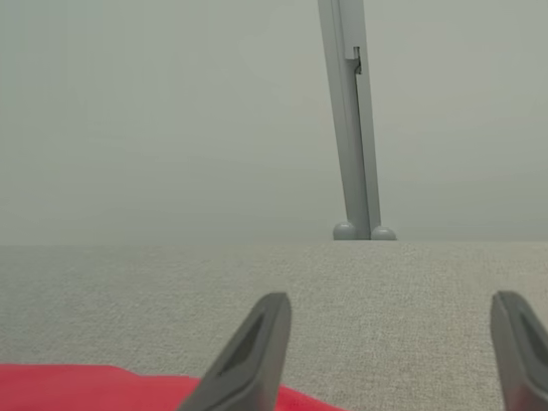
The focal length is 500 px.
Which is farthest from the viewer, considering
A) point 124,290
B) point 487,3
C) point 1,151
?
point 1,151

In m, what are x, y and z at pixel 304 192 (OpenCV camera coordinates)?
(0.047, -0.022, 0.816)

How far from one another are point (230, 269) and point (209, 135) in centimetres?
42.8

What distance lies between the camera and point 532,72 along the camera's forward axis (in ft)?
1.993

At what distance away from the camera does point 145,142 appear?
2.877 feet

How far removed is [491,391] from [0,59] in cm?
91.6

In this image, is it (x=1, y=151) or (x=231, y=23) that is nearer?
(x=231, y=23)

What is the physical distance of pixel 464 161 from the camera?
0.684 meters

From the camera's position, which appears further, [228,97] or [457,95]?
[228,97]

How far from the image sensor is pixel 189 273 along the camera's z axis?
447 millimetres

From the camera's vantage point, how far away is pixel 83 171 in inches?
37.03

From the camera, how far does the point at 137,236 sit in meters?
0.963

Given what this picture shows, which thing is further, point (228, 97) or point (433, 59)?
point (228, 97)

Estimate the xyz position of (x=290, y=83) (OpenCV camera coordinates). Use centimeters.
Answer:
(2.4, -17.7, 75.6)

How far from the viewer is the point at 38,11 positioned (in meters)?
0.848

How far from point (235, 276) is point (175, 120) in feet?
1.561

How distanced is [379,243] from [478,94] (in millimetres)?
325

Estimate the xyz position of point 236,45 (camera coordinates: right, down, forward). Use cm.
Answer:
(-5.1, -22.8, 76.2)

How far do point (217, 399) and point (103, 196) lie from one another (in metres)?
0.919

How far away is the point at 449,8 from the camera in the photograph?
2.041 ft

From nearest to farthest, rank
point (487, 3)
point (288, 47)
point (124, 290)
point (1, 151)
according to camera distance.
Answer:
point (124, 290)
point (487, 3)
point (288, 47)
point (1, 151)

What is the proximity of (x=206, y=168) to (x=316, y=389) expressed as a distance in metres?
0.619

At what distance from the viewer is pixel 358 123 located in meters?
0.740
